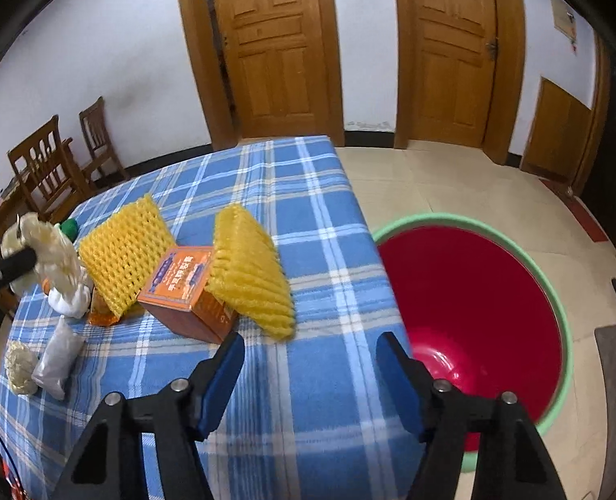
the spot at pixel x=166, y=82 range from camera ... 1.31m.
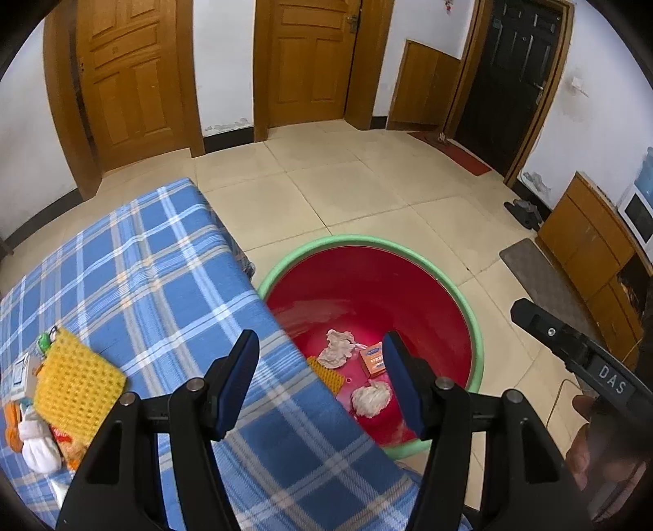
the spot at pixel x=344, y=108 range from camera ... 1.91m.
